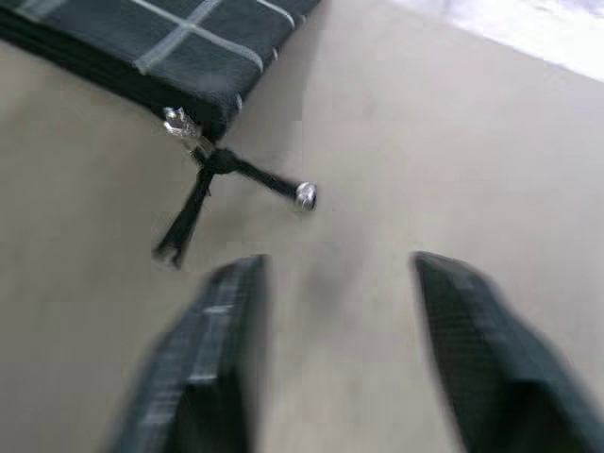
Query: The spot at pixel (430, 264) from the spot at pixel (219, 340), distance in inches? Tell me briefly.
Result: 2.1 in
Query: What depth would a depth sensor at the camera report for the spot at pixel (287, 212) in inches? Answer in a sentence.
Result: The camera is 5.8 in from the spot at pixel (287, 212).
Query: depth from camera for the spot at pixel (219, 340)
I need it in inches. Answer in a sentence.
Result: The spot at pixel (219, 340) sits about 2.4 in away.
Query: Distance from camera to the spot at pixel (318, 226) minus distance to the spot at pixel (454, 277): what is it in inches? Tell me briefly.
Result: 2.7 in behind.
Query: Find the depth of the spot at pixel (251, 440). I need it in inches. Answer in a sentence.
Result: The spot at pixel (251, 440) sits about 2.7 in away.
Query: How far does the spot at pixel (430, 264) lie from the point of view of this shot in inches? Tell me briefly.
Result: Looks like 3.5 in.
Query: What depth does the camera see the spot at pixel (278, 195) at in inches? Tell me briefly.
Result: 5.7 in or so.
